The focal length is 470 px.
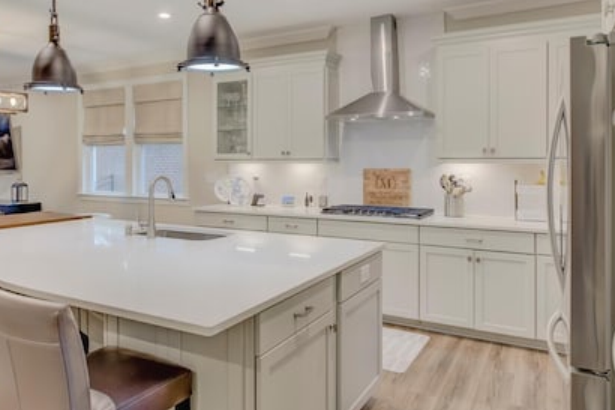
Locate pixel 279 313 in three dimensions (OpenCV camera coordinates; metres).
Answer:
(-0.10, 0.39, 1.74)

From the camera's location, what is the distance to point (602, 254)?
1413 mm

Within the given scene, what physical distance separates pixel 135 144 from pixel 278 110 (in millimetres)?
2343

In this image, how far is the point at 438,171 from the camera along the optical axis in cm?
425

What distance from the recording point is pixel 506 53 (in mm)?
3612

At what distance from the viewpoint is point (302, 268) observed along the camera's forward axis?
2064 millimetres

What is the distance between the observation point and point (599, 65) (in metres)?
1.40

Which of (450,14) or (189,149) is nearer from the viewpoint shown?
(450,14)

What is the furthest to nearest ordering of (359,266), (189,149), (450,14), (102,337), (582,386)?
(189,149)
(450,14)
(359,266)
(102,337)
(582,386)

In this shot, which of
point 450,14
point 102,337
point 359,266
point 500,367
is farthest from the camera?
point 450,14

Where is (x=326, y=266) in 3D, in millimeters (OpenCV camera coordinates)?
(80, 265, 2091)

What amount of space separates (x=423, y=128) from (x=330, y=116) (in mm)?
870

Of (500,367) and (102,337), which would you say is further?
(500,367)

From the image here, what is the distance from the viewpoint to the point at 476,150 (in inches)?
150

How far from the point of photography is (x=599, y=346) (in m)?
1.46

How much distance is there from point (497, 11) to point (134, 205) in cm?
471

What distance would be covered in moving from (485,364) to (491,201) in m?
1.38

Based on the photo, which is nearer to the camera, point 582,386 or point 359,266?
point 582,386

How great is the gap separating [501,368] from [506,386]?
271 millimetres

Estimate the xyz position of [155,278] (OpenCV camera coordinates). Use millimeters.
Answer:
(-613, 289, 1889)

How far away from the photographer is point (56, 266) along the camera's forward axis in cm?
209

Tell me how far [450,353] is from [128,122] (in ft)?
15.3

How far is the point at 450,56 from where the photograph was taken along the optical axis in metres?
3.83
